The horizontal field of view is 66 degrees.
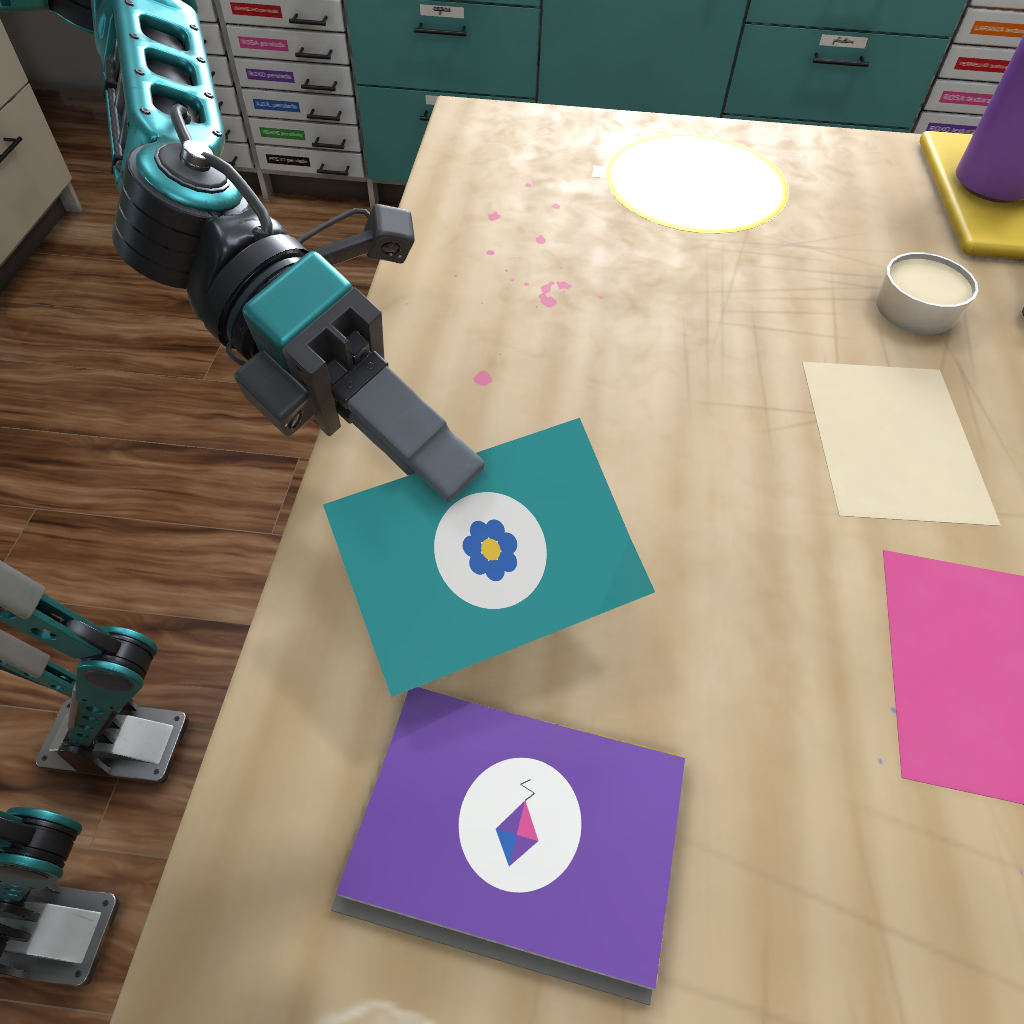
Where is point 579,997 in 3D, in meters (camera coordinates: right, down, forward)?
(0.030, 0.216, 0.347)

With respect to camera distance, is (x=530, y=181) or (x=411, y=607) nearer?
(x=411, y=607)

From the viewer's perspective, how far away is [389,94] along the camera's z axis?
76.28 inches

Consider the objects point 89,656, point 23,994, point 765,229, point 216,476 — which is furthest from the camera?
point 216,476

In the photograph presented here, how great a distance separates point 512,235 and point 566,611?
41.0cm

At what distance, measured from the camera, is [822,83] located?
180.7 centimetres

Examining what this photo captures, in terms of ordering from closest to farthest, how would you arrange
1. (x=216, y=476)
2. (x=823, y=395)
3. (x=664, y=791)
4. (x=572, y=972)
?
(x=572, y=972) → (x=664, y=791) → (x=823, y=395) → (x=216, y=476)

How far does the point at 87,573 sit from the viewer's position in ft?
4.829

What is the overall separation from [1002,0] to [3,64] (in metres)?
2.213

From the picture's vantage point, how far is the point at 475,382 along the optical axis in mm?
579

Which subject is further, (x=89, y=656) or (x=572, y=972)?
(x=89, y=656)

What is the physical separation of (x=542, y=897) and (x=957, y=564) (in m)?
0.330

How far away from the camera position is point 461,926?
0.352 metres

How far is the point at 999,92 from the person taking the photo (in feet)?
2.204

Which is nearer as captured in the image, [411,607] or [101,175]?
[411,607]

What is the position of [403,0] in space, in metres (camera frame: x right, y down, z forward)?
(-0.245, -1.156, 1.766)

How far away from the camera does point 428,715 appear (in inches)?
16.15

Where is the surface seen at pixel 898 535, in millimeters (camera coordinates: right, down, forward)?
(250, 15, 505)

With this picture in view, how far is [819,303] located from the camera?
0.646 m

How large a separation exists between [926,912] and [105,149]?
9.108ft

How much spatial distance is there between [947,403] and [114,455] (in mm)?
1578

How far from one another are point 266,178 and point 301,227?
0.635 feet

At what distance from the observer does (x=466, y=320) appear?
0.622 meters
